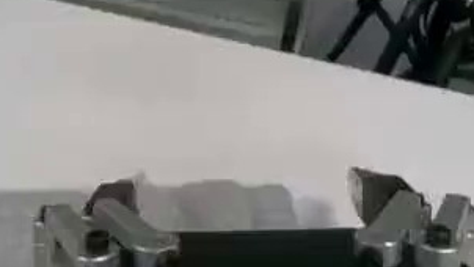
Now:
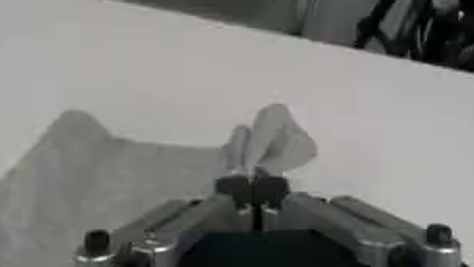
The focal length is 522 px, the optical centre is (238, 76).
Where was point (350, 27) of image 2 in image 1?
[349, 2]
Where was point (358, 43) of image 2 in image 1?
[356, 21]
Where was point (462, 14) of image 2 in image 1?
[470, 0]
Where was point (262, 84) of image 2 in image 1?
[247, 119]
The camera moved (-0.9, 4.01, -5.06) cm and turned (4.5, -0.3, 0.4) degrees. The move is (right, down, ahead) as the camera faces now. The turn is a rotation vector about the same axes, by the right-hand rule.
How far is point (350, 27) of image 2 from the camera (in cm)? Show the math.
In image 1: (349, 2)
Lens distortion: small
Without the rotation = (349, 2) rotated by (-4.5, 0.3, -0.4) degrees = (351, 43)
Shift in y = 43 - 27 = 16 px
Pixels from centre = 43 - 76 = -33 px
Depth = (focal length * move down - pixels from centre * move ahead) / shift = (522 * 4.01 - (-33) * (-5.06)) / 16 = (2093.22 - 166.98) / 16 = 1926.24 / 16 = 120.4 cm
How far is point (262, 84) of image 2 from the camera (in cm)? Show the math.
In image 1: (247, 119)
Lens distortion: small
Without the rotation = (247, 119) rotated by (-4.5, 0.3, -0.4) degrees = (250, 161)
Shift in y = 161 - 84 = 77 px
Pixels from centre = 161 - 76 = 85 px
Depth = (focal length * move down - pixels from centre * move ahead) / shift = (522 * 4.01 - 85 * (-5.06)) / 77 = (2093.22 - (-430.1)) / 77 = 2523.32 / 77 = 32.8 cm
